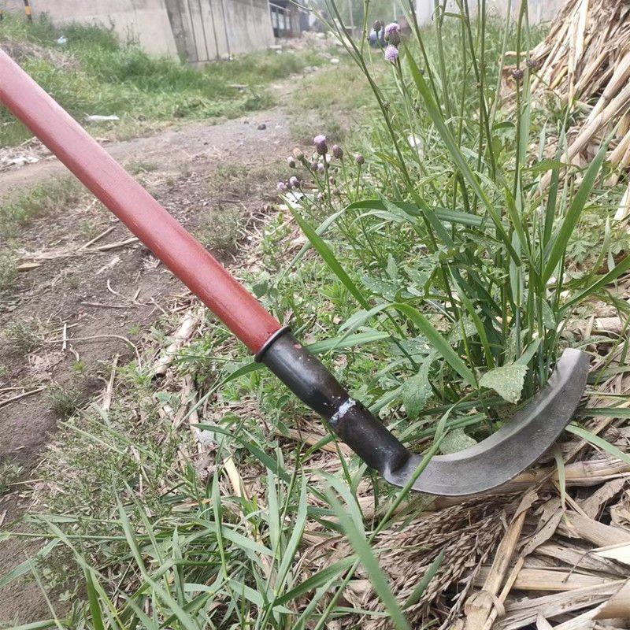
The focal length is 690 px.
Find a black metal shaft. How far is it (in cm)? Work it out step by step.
Location: (333, 402)
Endpoints: (268, 341), (399, 467)
Size in pixels = sqrt((399 - 268)^2 + (467 - 341)^2) = 182 px
True size: about 17.3 cm
Distance = focal length * true size / size in pixels = 690 * 17.3 / 182 = 65.6 cm
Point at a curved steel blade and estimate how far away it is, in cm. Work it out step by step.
Location: (505, 439)
Endpoints: (420, 491), (587, 373)
Size in pixels = sqrt((587 - 420)^2 + (491 - 373)^2) = 204 px
True size: about 19.3 cm
Distance = focal length * true size / size in pixels = 690 * 19.3 / 204 = 65.3 cm
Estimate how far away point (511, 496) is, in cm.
68.1
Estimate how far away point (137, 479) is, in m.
0.85
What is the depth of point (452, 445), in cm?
67.2
